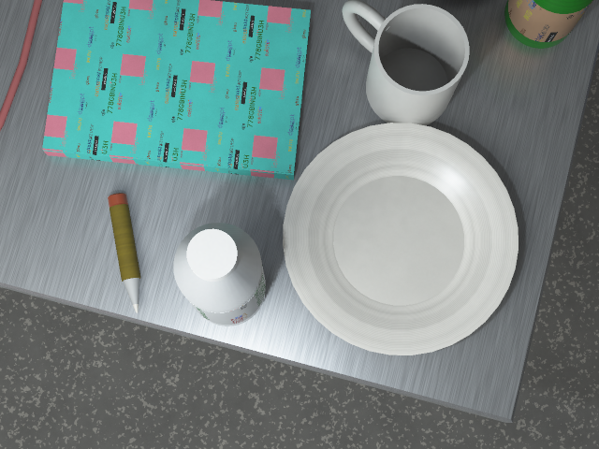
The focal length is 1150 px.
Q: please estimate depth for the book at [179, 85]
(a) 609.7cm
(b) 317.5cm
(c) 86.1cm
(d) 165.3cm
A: (c)
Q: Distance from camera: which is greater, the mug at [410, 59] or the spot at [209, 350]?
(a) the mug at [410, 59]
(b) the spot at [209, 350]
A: (b)
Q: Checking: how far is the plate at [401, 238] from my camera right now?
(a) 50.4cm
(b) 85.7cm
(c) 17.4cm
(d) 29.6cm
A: (b)
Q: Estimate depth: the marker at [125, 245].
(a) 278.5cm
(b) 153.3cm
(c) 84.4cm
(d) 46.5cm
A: (c)
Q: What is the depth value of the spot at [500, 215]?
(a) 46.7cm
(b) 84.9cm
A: (b)
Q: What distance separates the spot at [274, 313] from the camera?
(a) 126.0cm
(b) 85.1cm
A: (b)
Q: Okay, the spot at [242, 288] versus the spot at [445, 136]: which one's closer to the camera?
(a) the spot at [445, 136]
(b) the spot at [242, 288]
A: (b)
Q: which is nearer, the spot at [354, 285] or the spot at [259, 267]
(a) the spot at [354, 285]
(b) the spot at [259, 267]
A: (b)
